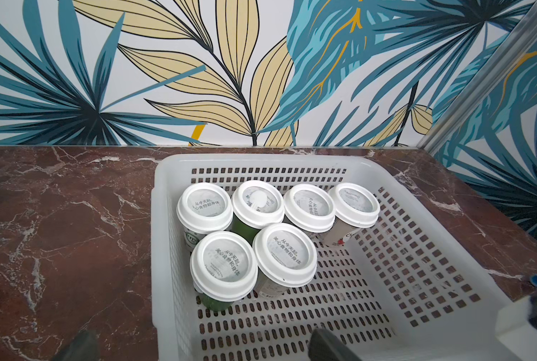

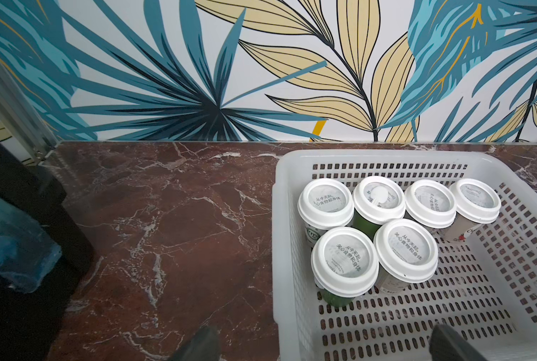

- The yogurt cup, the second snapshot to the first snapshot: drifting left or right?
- Left
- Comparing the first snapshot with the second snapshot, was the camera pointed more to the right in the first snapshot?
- Yes
